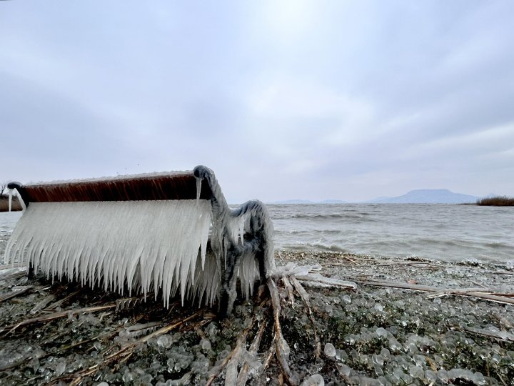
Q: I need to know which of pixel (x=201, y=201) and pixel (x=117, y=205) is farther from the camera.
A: Pixel (x=117, y=205)
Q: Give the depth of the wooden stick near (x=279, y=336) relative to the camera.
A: 124 centimetres
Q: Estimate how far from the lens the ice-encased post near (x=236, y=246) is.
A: 138 centimetres
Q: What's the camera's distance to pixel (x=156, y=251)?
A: 134 centimetres
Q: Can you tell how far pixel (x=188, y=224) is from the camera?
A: 128 centimetres
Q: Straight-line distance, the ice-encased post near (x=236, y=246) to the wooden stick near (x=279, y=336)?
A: 44 centimetres
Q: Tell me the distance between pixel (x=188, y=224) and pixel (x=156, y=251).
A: 22 centimetres
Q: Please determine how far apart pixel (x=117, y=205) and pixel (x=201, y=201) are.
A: 58 centimetres
